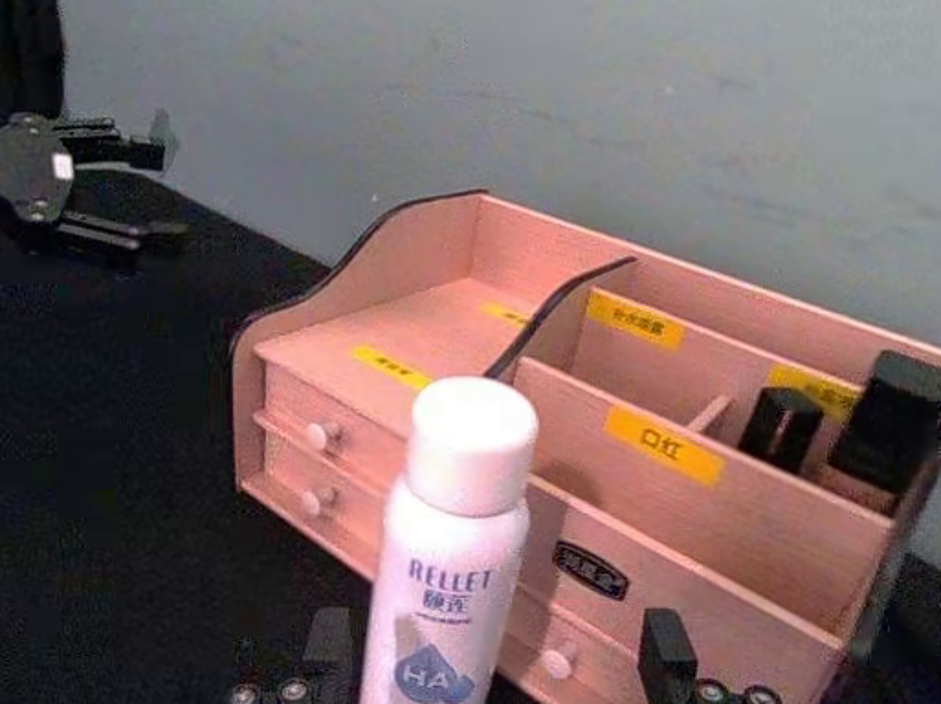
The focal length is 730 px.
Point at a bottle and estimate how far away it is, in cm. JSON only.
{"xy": [457, 512], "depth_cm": 19.6}
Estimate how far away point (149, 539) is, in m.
0.34
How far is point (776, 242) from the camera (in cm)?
42.2
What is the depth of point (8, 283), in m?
0.55
